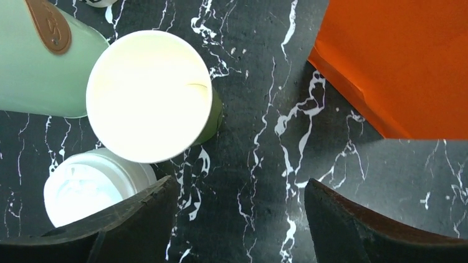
Prompt: To get the lid @ x=80, y=191 out of the picture by the shortest sideways route, do I slide it left or right?
Response: left

Prompt: After exchanging the two side halves of this picture, would the right half contain the part of the orange bag @ x=412, y=56?
Response: no

